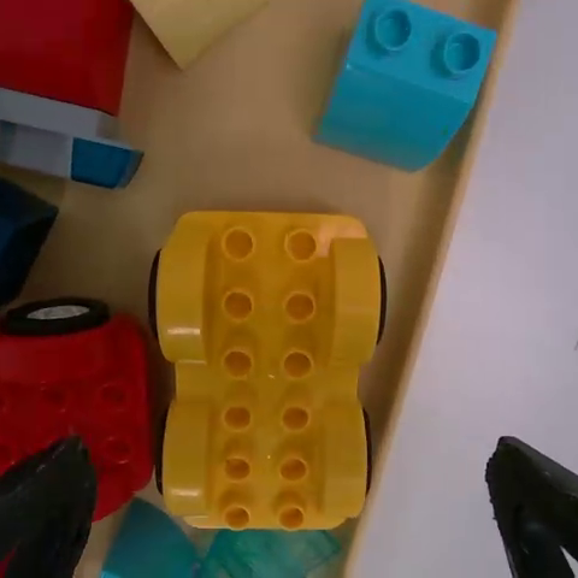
Question: In which horizontal direction in the image should the gripper be moved to increase its clearance from the light blue block at x=407, y=78?
Answer: Left.

Question: In the image, which vertical direction moves the gripper away from the light blue block at x=407, y=78?
Answer: Down.

